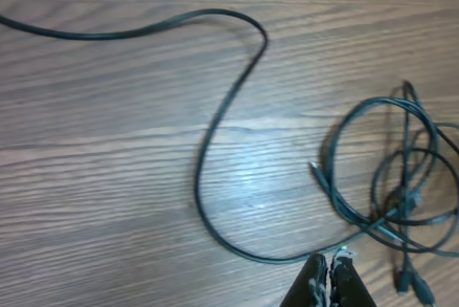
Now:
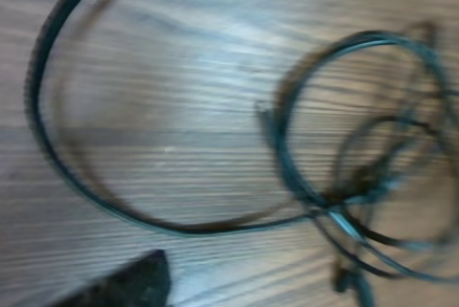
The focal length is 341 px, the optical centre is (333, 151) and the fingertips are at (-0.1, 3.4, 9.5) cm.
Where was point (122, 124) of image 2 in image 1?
[231, 195]
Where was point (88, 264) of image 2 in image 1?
[226, 294]
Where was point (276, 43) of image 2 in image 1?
[310, 125]
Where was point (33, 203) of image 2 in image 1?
[190, 256]
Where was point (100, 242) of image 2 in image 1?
[231, 277]
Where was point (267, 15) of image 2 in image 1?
[300, 109]
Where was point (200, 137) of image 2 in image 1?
[278, 194]
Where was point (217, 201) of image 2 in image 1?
[299, 235]
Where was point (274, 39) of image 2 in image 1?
[308, 123]
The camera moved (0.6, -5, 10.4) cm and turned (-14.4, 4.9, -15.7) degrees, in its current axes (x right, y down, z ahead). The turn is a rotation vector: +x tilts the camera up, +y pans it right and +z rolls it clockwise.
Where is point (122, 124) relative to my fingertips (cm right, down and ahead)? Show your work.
Match in image 1: (231, 195)
Lens distortion: small
Without the rotation = (231, 195) rotated by (14.4, -4.9, 15.7) degrees = (201, 75)
Parallax in x = 201 − 122 = 79 px
Pixels from centre = 201 − 333 = -132 px
Depth = (focal length × move right − pixels from centre × move ahead) / parallax = (341 × 0.6 − (-132) × 10.4) / 79 = (204.6 − (-1372.8)) / 79 = 1577.4 / 79 = 20.0 cm
Right of the camera = (x − centre x) × depth / focal length = (122 − 333) × 20.0 / 341 = -12.4 cm
Down from the camera = (y − centre y) × depth / focal length = (124 − 151) × 20.0 / 341 = -1.6 cm
From the fingertips = (right, down, depth) − fingertips = (-12.4, -1.6, 20.0) − (-0.1, 3.4, 9.5) = (-12.3, -5.0, 10.5) cm
Would the fingertips close on that exact spot? no
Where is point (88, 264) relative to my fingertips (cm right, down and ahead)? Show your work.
Match in image 1: (226, 294)
Lens distortion: small
Without the rotation = (226, 294) rotated by (14.4, -4.9, 15.7) degrees = (178, 169)
Parallax in y = 169 − 264 = -95 px
Pixels from centre = 169 − 151 = 18 px
Depth = (focal length × move down − pixels from centre × move ahead) / parallax = (341 × (-5) − 18 × 10.4) / (-95) = (-1705 − 187.2) / (-95) = -1892.2 / (-95) = 19.9 cm
Right of the camera ≈ -14.5 cm
Down from the camera ≈ 6.7 cm
From the fingertips = (right, down, depth) − fingertips = (-14.5, 6.7, 19.9) − (-0.1, 3.4, 9.5) = (-14.4, 3.3, 10.4) cm
Would the fingertips close on that exact spot? no
